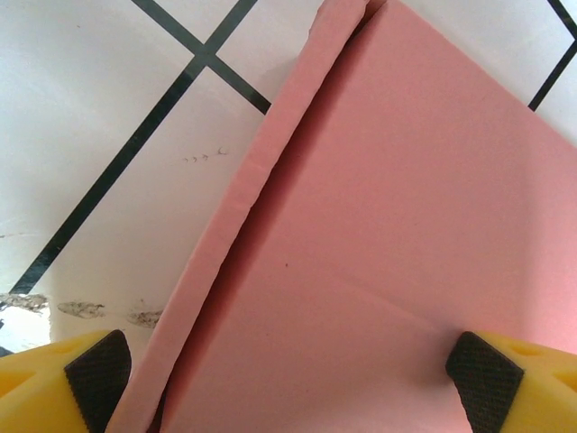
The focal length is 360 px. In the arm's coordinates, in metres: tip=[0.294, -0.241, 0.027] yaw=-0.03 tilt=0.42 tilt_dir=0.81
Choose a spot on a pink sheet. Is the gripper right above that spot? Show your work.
Pink sheet: at (411, 221)
Where the gripper would land: (292, 348)
Error right in the image ~ 0.028 m
Error up in the image ~ 0.034 m
Image right, in the arm's axes = (cos(yaw), sin(yaw)) = (cos(-0.03), sin(-0.03)) = (1.000, -0.030)
Image up, in the arm's axes = (-sin(yaw), cos(yaw)) = (0.030, 1.000)
Move = error right * image right + error up * image up = 0.028 * (1.000, -0.030) + 0.034 * (0.030, 1.000) = (0.029, 0.033) m
Target = tip + move = (0.294, -0.241) + (0.029, 0.033) = (0.323, -0.208) m
Distance to move = sqrt(0.029**2 + 0.033**2) = 0.044 m
Lined up (within 0.02 m)? 0.044 >= 0.02, so no
